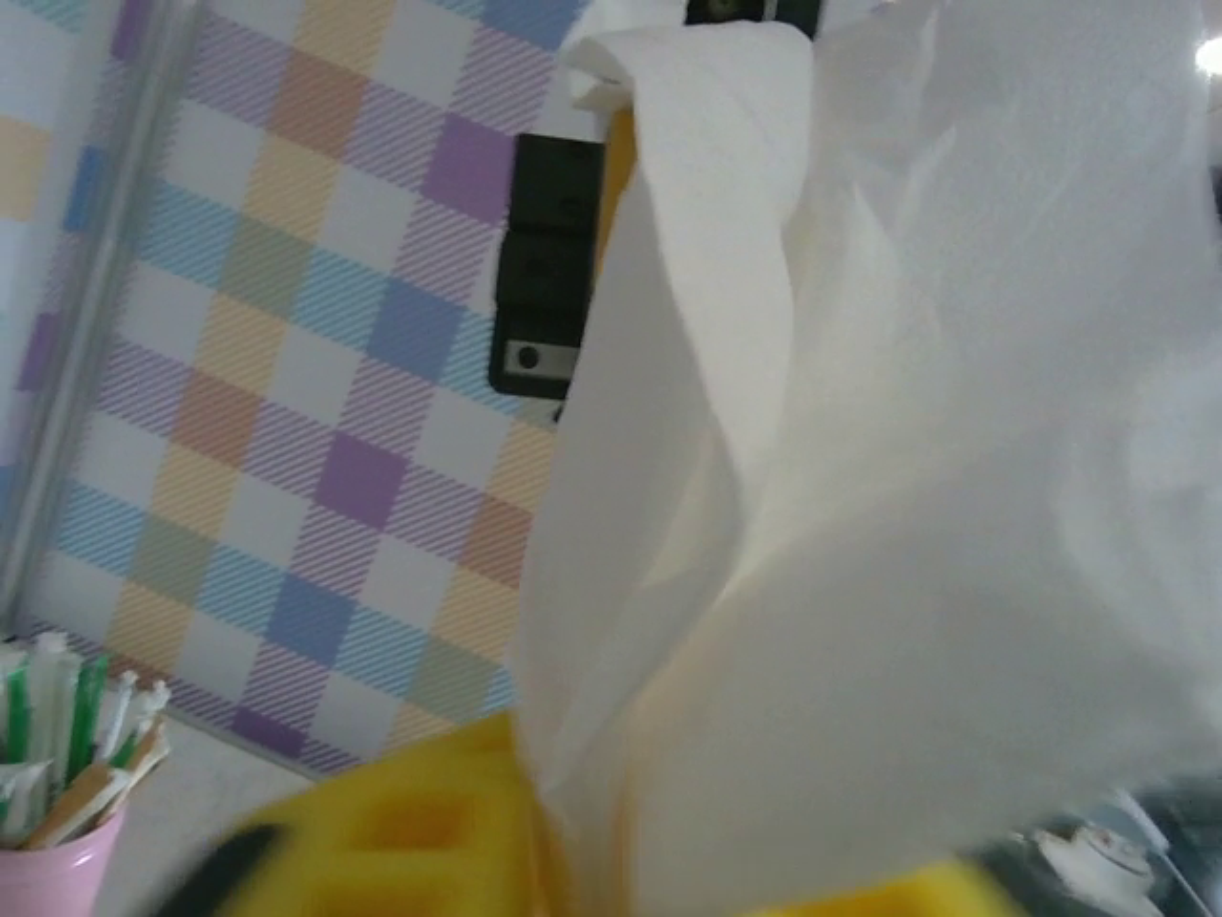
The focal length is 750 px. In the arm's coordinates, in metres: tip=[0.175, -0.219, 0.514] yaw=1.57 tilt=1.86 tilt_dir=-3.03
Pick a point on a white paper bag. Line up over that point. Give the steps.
White paper bag: pixel (875, 554)
Going straight down, the gripper lands at: (606, 745)
Gap right in the picture ≈ 0.010 m
Gap up in the picture ≈ -0.024 m, ignoring height (the point only appears above the landing spot because of the viewpoint)
Picture right, in the arm's axes = (cos(yaw), sin(yaw)) = (cos(1.57), sin(1.57)) = (0.001, 1.000)
Picture up, in the arm's axes = (-sin(yaw), cos(yaw)) = (-1.000, 0.001)
Move = gap right · picture right + gap up · picture up = 0.010 · (0.001, 1.000) + (-0.024) · (-1.000, 0.001) = (0.024, 0.010) m
Goal = tip + move = (0.175, -0.219) + (0.024, 0.010) = (0.199, -0.209) m
Distance to move = √(0.024² + 0.010²) = 0.026 m
Lined up before the move (within 0.02 m)? 0.026 ≥ 0.02, so no
